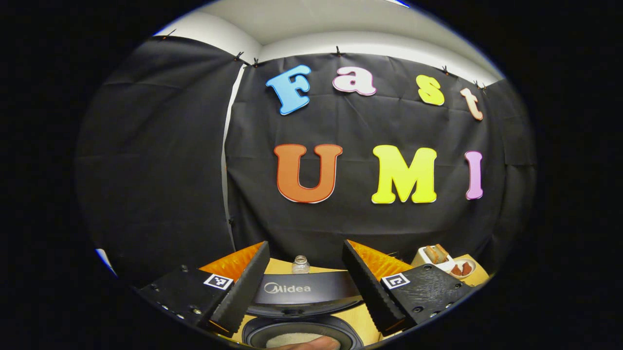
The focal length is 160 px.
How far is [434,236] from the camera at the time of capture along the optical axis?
0.558 meters

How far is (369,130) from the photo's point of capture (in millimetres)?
651

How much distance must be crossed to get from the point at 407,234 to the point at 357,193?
14.01 inches

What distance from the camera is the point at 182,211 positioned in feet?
1.811

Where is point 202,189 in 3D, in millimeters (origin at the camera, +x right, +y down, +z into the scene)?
(-555, 76, 652)

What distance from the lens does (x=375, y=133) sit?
2.117 feet

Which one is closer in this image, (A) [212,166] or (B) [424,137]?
(B) [424,137]

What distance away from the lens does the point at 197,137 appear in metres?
0.603

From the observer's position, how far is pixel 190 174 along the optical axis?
23.41 inches

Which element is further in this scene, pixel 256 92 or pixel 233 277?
pixel 256 92

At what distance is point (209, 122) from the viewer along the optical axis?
25.29 inches

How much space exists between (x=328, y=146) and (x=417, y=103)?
55.5cm

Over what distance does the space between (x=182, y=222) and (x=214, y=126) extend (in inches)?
23.44

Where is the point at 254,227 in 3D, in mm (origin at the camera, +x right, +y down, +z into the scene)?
(-296, 303, 744)

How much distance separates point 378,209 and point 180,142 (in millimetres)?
993

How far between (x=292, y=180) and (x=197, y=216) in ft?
1.796

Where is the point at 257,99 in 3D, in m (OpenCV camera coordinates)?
(-0.308, -0.502, 0.754)

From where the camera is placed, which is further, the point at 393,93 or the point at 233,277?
the point at 393,93

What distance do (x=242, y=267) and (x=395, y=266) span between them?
0.113 metres

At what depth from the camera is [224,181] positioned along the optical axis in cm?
76.5

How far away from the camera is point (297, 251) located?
693mm
